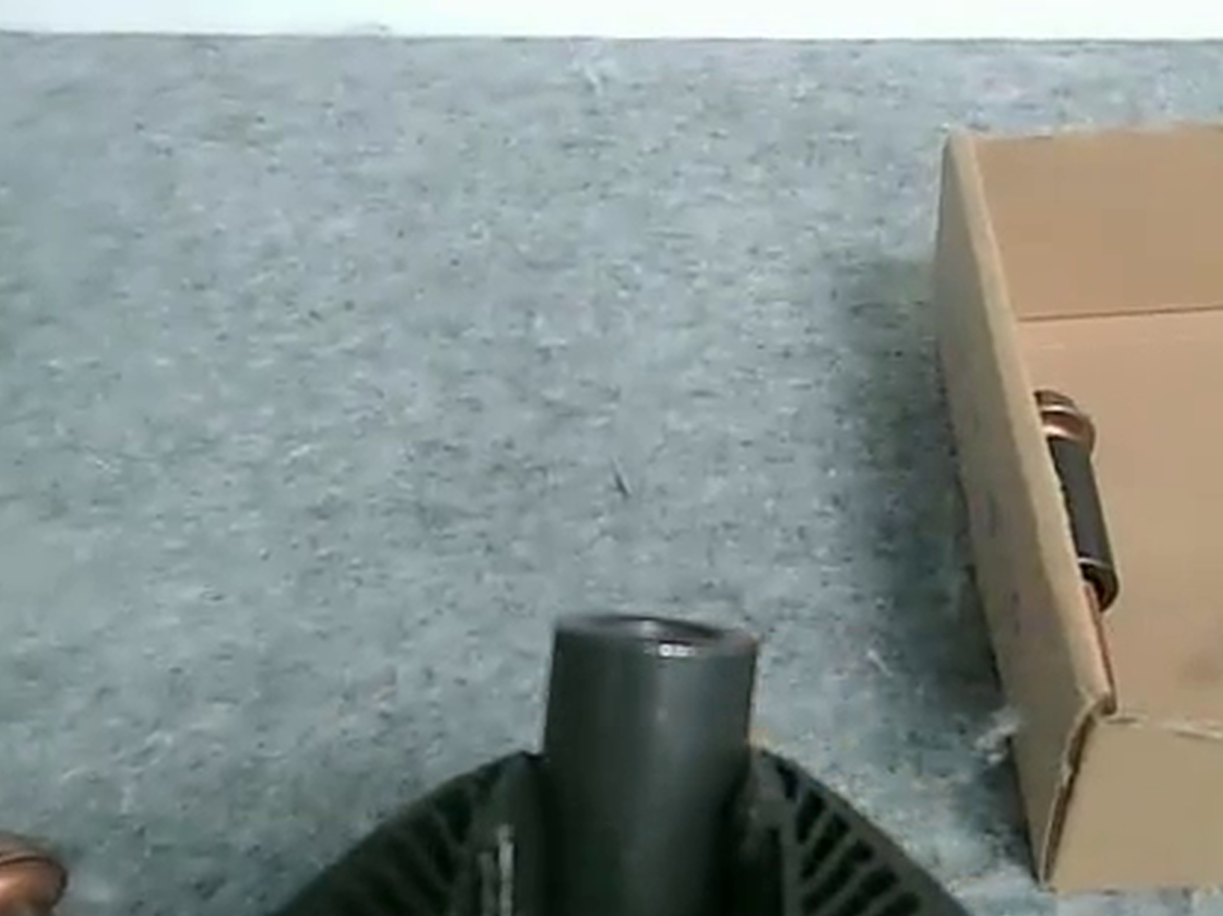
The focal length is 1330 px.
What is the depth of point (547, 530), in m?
0.28
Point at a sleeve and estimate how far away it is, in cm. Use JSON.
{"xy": [642, 819], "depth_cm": 11.4}
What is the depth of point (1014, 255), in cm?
30.0
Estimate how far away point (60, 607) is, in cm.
27.1
